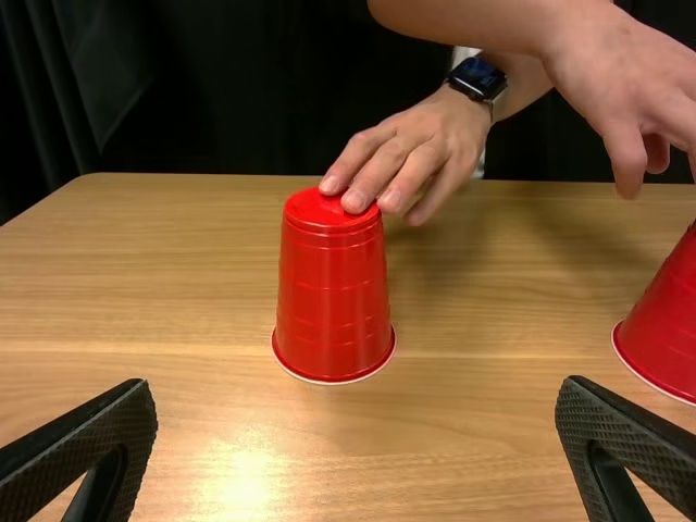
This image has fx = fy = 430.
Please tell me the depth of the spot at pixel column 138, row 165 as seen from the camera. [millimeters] 662 millimeters.
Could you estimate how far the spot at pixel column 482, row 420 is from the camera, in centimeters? 26.9 centimeters.
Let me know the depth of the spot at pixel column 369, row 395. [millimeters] 284 millimeters.
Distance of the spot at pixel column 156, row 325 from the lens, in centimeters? 33.9 centimeters.
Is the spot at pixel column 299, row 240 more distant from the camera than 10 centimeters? Yes.
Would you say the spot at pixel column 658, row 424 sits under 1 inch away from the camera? No.
